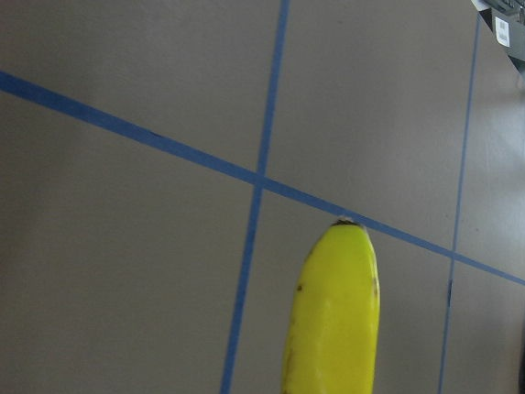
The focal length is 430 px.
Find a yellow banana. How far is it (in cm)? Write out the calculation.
Position in the image: (331, 347)
Edges: (288, 327), (377, 335)
Apparent size = √((377 - 288)² + (335 - 327)²) = 89 px
Real size ≈ 3.2 cm
Distance from the camera = focal length × real size / apparent size = 430 × 3.2 / 89 = 15.5 cm
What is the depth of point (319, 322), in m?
0.150
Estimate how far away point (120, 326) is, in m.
0.273
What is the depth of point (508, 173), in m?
0.753
